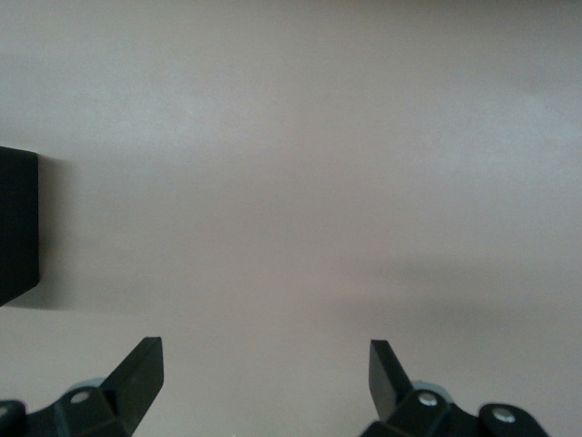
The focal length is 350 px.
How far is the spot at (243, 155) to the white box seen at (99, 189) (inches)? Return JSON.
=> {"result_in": null}
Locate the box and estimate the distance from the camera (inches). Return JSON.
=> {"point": [16, 228], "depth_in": 20.1}
